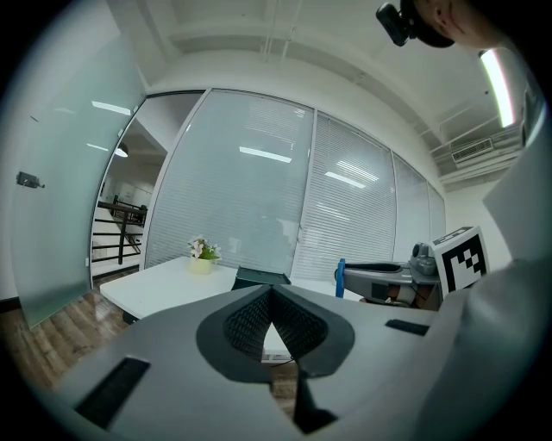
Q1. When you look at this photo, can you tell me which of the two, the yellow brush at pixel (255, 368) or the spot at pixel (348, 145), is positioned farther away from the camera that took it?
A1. not in this picture

Q2. Point to any box.
A2. (261, 277)

Q3. The spot at pixel (245, 262) from the spot at pixel (293, 170), distance (metres)?
A3. ~0.782 metres

Q4. Is it the case that the spot at pixel (371, 225) lies farther from the camera than the spot at pixel (269, 254)? Answer yes or no.
A4. yes

